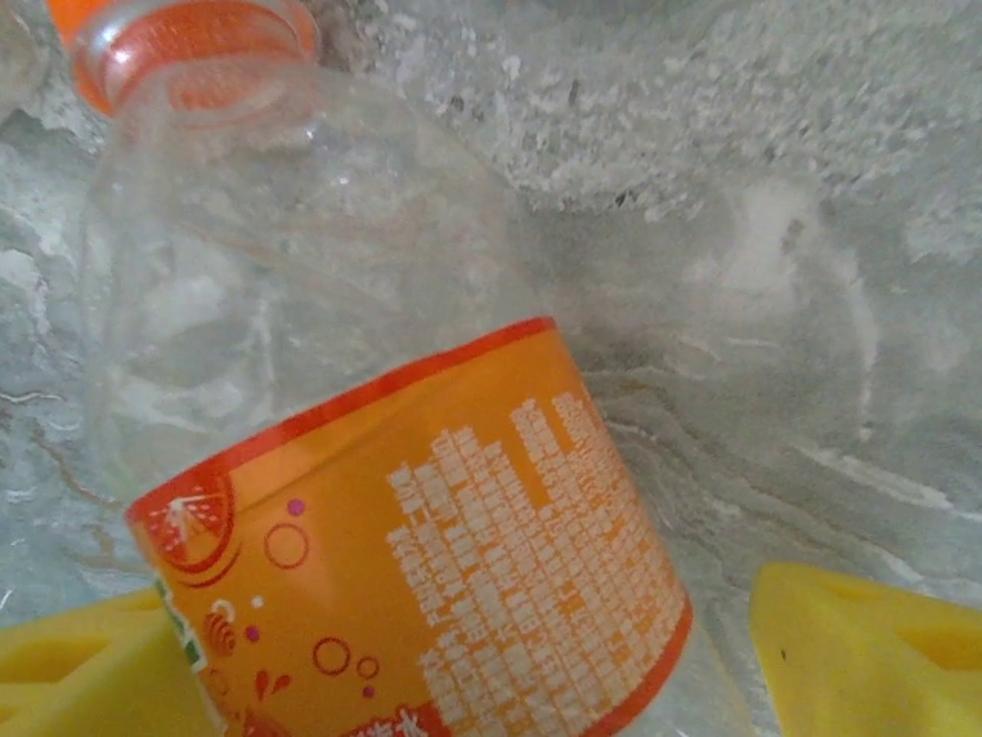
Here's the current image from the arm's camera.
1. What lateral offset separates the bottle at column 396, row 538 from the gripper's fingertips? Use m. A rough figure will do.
0.01 meters left
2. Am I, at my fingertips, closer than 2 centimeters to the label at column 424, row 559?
No
